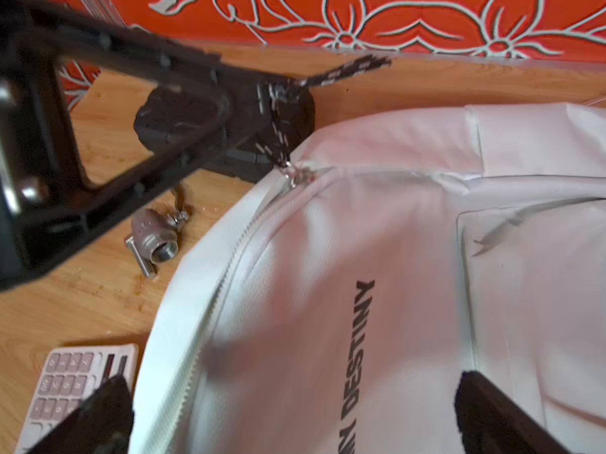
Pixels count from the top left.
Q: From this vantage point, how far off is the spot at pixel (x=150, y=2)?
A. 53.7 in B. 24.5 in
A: B
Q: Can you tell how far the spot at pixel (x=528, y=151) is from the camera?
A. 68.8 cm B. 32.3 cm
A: B
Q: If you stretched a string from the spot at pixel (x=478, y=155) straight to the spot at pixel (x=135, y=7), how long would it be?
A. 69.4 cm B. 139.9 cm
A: A
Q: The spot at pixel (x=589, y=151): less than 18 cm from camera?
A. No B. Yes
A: A
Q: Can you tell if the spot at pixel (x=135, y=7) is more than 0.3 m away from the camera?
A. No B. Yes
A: B
